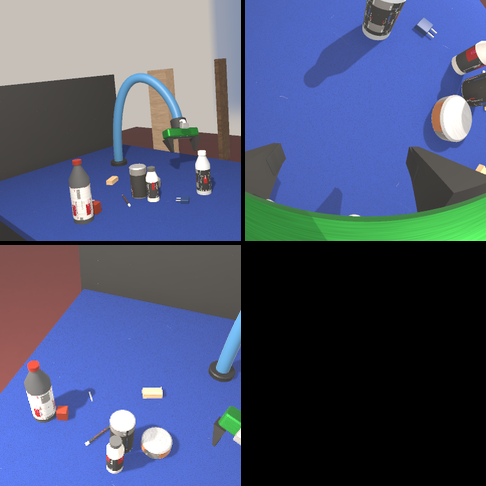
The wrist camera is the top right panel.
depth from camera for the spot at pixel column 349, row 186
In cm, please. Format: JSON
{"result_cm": 21.5}

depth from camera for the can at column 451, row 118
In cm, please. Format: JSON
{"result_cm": 19.8}

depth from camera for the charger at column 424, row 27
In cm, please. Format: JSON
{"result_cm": 21.7}

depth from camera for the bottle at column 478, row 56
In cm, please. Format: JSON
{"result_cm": 16.2}

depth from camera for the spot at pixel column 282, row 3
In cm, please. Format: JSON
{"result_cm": 19.8}

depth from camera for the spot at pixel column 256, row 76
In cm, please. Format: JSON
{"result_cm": 19.6}

